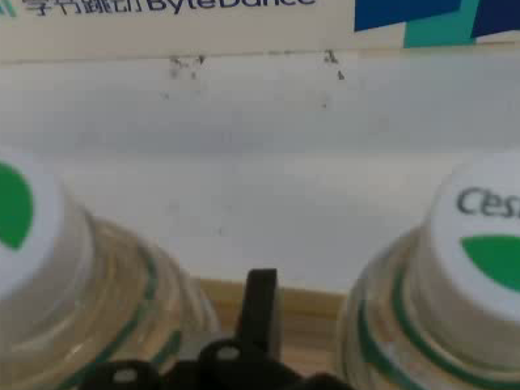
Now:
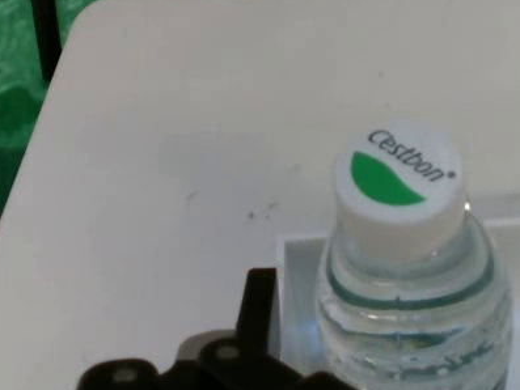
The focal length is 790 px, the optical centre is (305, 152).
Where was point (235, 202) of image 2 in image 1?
out of view
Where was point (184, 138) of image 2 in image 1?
out of view
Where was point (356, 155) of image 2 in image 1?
moved
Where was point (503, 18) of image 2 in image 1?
out of view
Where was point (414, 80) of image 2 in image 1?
out of view
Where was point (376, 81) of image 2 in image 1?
out of view
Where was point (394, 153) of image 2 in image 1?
moved
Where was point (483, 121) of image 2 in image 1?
out of view
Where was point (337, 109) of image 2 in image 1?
out of view
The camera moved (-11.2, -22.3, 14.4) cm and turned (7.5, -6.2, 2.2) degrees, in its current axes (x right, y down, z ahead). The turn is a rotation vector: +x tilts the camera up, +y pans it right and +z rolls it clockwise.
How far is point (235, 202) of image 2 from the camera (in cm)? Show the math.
Match in image 1: out of view, so can't triangulate
Depth ≈ 42.5 cm
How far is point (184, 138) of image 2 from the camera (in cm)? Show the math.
Match in image 1: out of view, so can't triangulate
Depth ≈ 45.8 cm
